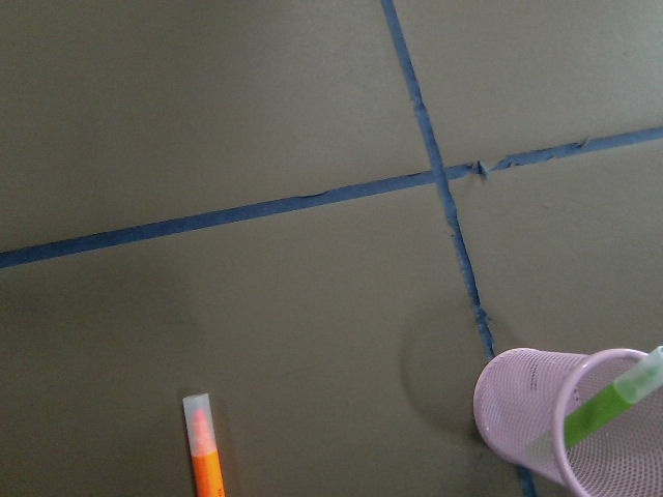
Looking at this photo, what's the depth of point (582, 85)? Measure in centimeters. ~40.4 centimetres
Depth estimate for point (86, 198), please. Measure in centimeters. ~32.0 centimetres
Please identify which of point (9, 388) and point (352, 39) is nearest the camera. point (9, 388)
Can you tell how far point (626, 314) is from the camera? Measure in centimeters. ~37.7 centimetres
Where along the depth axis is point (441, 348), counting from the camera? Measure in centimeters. ~34.6 centimetres
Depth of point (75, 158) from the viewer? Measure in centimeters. ~32.2 centimetres
